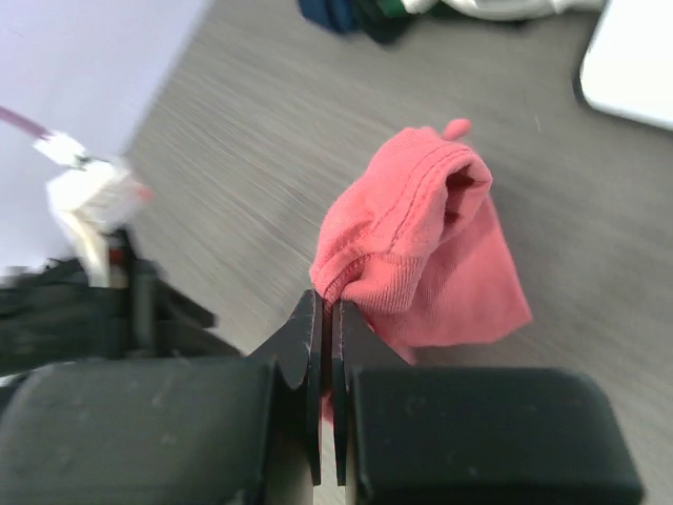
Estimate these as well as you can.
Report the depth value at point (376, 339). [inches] ~3.8 inches
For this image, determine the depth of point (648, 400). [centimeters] ~27.0 centimeters
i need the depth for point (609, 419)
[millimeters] ~32 millimeters
